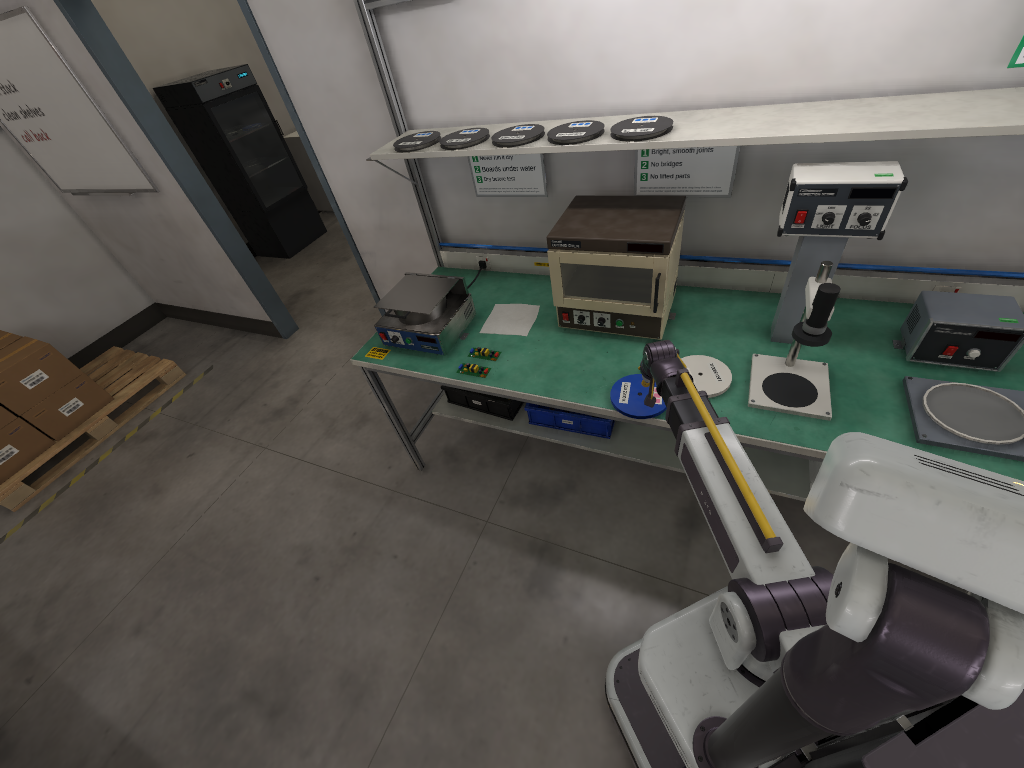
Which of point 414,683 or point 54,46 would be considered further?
point 54,46

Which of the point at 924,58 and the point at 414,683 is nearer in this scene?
the point at 924,58

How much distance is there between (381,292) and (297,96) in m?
1.00

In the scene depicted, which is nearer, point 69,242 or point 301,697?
point 301,697

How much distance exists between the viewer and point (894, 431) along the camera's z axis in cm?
112.3

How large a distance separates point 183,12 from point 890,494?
5694mm

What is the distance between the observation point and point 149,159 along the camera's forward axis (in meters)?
2.57

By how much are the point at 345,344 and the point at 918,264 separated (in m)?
3.14

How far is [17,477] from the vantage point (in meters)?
2.57

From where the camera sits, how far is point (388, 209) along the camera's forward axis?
6.958 ft

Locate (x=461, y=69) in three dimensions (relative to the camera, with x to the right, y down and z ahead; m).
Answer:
(-0.180, -1.118, 1.547)

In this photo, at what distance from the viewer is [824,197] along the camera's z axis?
1073mm

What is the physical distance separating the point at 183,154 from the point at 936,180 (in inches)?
138.41

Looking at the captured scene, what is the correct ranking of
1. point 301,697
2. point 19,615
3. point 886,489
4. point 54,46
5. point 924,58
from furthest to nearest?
1. point 54,46
2. point 19,615
3. point 301,697
4. point 924,58
5. point 886,489

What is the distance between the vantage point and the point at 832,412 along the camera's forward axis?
119.4 centimetres

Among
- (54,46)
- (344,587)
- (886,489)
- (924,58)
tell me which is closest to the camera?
(886,489)

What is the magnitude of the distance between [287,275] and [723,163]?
159.81 inches

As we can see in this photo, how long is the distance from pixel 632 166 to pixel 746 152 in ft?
1.18

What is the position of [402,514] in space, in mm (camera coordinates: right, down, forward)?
(-534, 636, 2121)

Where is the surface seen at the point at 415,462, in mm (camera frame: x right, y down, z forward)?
(-498, 405, 2245)

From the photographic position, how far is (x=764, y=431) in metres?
1.19

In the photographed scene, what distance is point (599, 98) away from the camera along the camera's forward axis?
144.1 cm

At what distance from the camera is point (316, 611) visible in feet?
6.08
